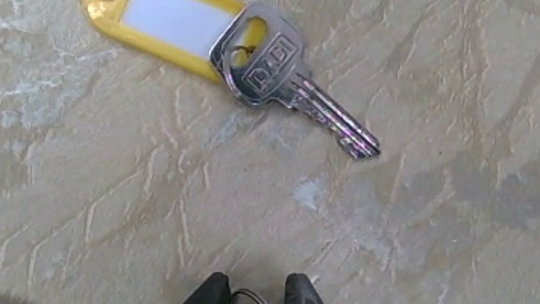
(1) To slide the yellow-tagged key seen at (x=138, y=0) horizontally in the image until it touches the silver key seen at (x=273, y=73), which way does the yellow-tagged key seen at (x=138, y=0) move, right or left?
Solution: Right.
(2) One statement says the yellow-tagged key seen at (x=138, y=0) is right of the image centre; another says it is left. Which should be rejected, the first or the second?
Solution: The first.
